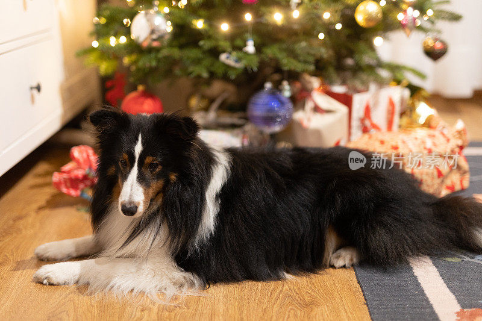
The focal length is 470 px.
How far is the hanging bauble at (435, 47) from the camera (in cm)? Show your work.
Endpoints: (422, 48), (448, 48)
Real size ≈ 18.9 cm
Apparent size = 448 − 422 = 26 px
Depth = focal length × real size ÷ apparent size = 470 × 18.9 ÷ 26 = 341.7 cm
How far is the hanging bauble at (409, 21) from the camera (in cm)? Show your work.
Endpoints: (410, 7), (407, 36)
Real size ≈ 20.6 cm
Apparent size = √((410 − 407)² + (36 − 7)²) = 29 px
Depth = focal length × real size ÷ apparent size = 470 × 20.6 ÷ 29 = 333.9 cm
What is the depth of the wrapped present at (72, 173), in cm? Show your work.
Endpoints: (85, 145), (71, 196)
Real size ≈ 32.4 cm
Apparent size = √((85 − 71)² + (196 − 145)²) = 53 px
Depth = focal length × real size ÷ apparent size = 470 × 32.4 ÷ 53 = 287.3 cm
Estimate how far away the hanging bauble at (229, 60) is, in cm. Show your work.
Endpoints: (219, 55), (243, 66)
Real size ≈ 18.4 cm
Apparent size = √((243 − 219)² + (66 − 55)²) = 26 px
Depth = focal length × real size ÷ apparent size = 470 × 18.4 ÷ 26 = 332.6 cm
